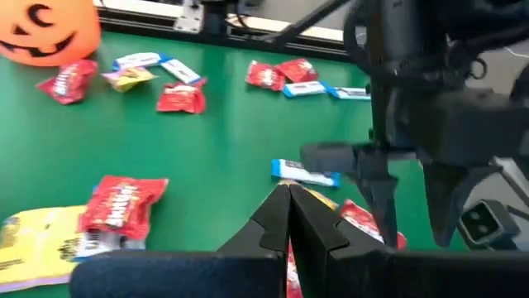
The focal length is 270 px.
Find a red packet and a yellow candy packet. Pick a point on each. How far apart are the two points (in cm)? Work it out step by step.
Red packet: pixel (64, 87), depth ≈ 38.8 cm
Yellow candy packet: pixel (124, 79), depth ≈ 41.9 cm
Gap in the image plane ≈ 7.4 cm
Depth gap = 41.9 − 38.8 = 3.1 cm
Total distance = √(gap in the image plane² + depth gap²) = √(7.4² + 3.1²) = 8.0 cm
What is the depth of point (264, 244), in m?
0.060
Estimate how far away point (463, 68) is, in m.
0.188
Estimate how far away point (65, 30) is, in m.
0.401
